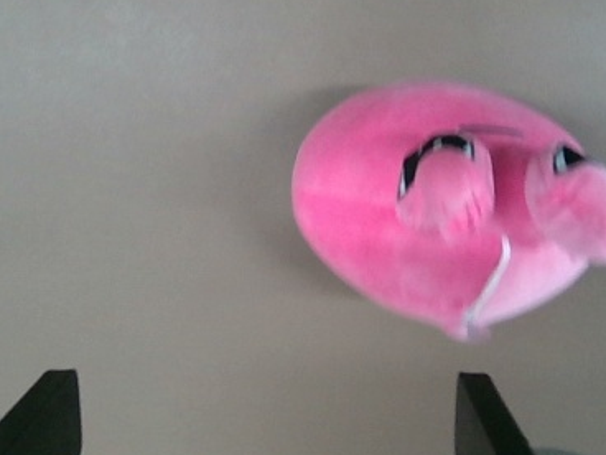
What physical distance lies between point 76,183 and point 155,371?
15.1cm

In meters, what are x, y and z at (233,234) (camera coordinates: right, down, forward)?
(-0.051, 0.005, 0.465)

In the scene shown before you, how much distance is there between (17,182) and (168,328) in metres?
0.15

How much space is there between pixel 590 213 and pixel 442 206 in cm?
6.8

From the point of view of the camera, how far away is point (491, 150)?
1.046 feet

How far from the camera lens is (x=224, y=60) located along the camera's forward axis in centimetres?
43.7

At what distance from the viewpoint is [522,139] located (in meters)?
0.32

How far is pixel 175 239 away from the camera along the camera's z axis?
466 mm

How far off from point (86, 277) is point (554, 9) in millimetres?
385

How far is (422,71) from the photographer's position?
0.44m

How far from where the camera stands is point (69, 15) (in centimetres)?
42.9

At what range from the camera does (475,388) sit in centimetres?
14.2

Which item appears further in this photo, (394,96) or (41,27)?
(41,27)

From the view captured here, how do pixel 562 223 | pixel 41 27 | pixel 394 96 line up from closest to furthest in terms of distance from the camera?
1. pixel 562 223
2. pixel 394 96
3. pixel 41 27

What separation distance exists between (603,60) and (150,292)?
36.6 cm

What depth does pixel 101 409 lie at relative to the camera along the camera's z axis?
0.49 metres

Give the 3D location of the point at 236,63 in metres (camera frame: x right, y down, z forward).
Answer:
(-0.047, -0.114, 0.438)

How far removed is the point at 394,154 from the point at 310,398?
0.23 meters

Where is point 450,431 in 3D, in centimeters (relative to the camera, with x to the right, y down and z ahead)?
(11.2, 15.4, 50.0)

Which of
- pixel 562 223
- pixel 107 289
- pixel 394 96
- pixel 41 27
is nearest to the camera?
pixel 562 223

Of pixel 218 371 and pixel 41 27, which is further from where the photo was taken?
pixel 218 371

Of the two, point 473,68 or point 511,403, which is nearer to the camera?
point 473,68

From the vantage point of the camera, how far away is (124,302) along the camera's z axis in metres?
0.48
